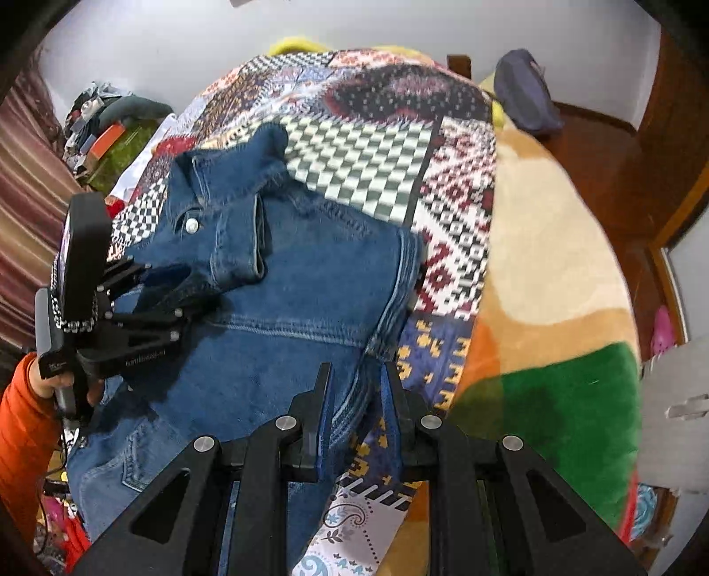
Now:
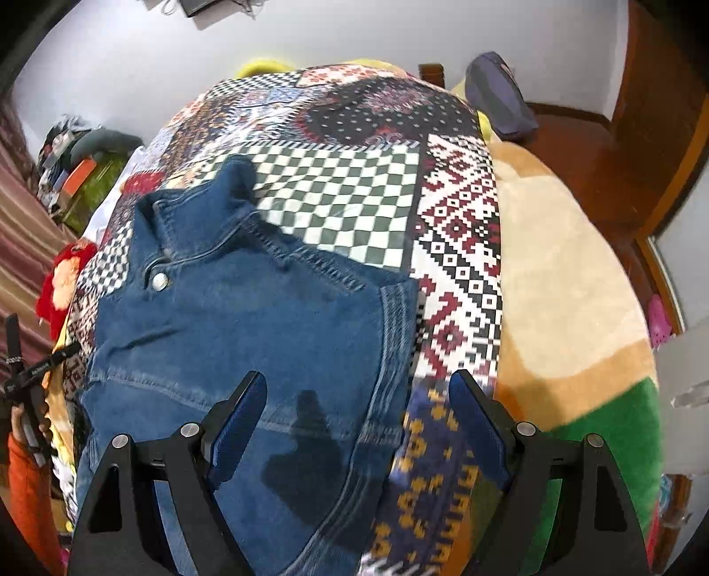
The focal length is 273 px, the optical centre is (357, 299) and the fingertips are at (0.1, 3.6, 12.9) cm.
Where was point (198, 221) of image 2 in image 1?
[232, 175]
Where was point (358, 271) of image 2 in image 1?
[368, 220]
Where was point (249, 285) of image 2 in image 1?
[274, 228]
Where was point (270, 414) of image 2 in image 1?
[293, 325]
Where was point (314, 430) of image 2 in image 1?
[330, 337]
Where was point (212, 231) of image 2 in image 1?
[244, 184]
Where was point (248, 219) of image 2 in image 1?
[277, 175]
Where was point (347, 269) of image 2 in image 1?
[359, 218]
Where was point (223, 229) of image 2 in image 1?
[255, 182]
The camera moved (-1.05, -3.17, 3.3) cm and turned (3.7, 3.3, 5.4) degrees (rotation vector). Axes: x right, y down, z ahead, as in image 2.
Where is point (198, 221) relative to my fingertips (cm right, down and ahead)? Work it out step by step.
In image 1: (232, 175)
Lens distortion: too large to triangulate
Depth ≈ 22.5 cm
Right of the camera ≈ -15.4 cm
Down from the camera ≈ -7.5 cm
Offset = (right, down, depth) - fingertips = (-15.4, -7.5, 22.5) - (0.1, 3.6, 12.9) = (-15.5, -11.1, 9.6) cm
If I closed now, would that point be between the fingertips? no
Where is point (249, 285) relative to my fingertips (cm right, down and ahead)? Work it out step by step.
In image 1: (274, 228)
Lens distortion: too large to triangulate
Depth ≈ 21.2 cm
Right of the camera ≈ -8.8 cm
Down from the camera ≈ -1.2 cm
Offset = (right, down, depth) - fingertips = (-8.8, -1.2, 21.2) - (0.1, 3.6, 12.9) = (-8.9, -4.8, 8.3) cm
If I closed now, would that point be between the fingertips? no
